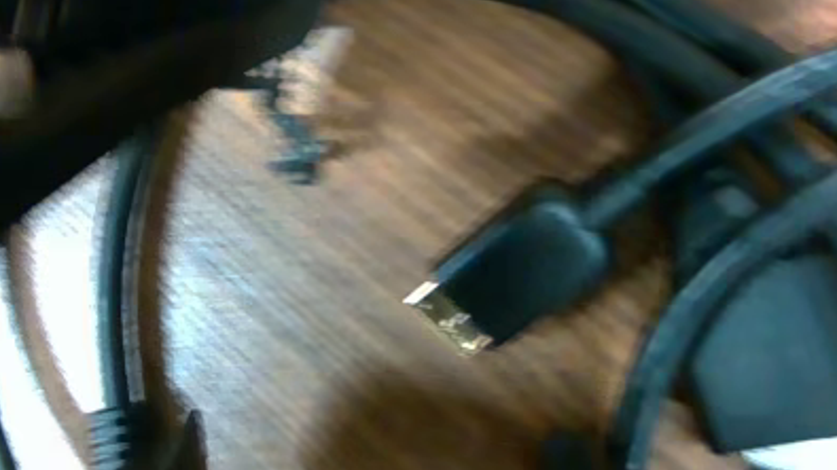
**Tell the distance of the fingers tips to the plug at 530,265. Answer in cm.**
About 3.4 centimeters.

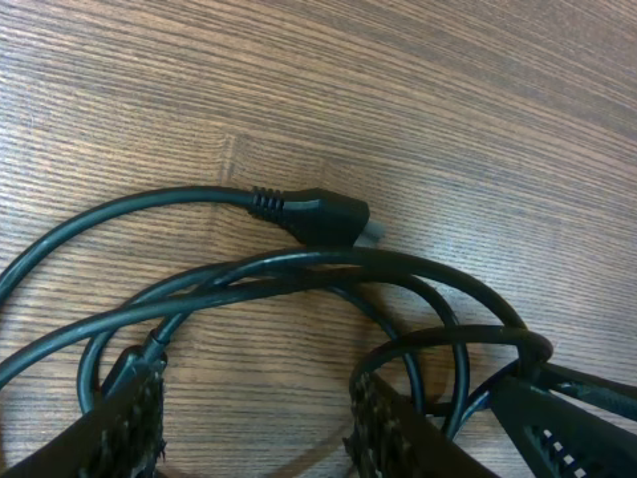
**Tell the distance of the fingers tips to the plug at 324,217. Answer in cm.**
About 7.7 centimeters.

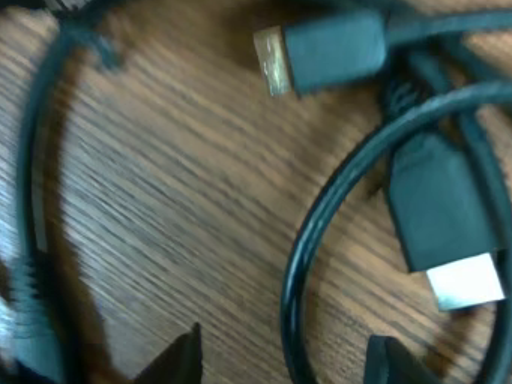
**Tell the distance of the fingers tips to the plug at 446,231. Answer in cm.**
About 4.3 centimeters.

